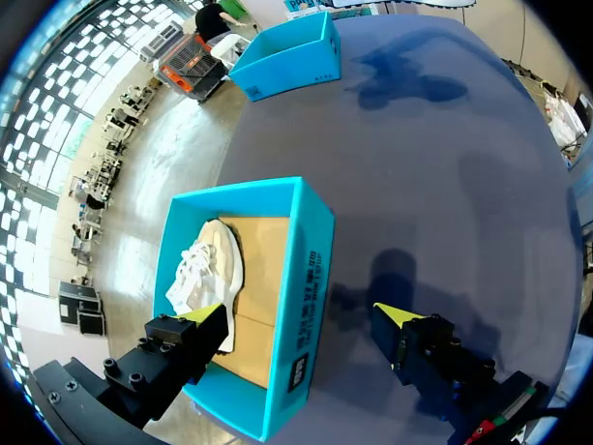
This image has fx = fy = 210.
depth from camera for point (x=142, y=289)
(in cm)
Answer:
202.2 centimeters
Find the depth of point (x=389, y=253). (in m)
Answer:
0.301 meters
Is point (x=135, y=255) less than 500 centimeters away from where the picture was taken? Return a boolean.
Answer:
true
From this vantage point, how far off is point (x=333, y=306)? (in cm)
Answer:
31.4 centimeters
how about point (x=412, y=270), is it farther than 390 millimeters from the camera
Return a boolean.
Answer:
false
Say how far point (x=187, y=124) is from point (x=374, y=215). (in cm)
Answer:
341.3 centimeters
